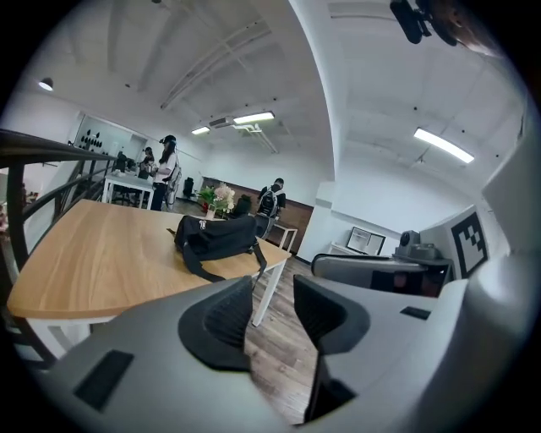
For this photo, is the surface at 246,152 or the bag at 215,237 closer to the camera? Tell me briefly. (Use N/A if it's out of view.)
The bag at 215,237 is closer to the camera.
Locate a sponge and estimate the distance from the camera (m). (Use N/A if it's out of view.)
N/A
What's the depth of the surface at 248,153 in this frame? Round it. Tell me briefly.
Approximately 4.3 metres.
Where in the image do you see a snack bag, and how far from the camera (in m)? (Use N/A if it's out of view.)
N/A
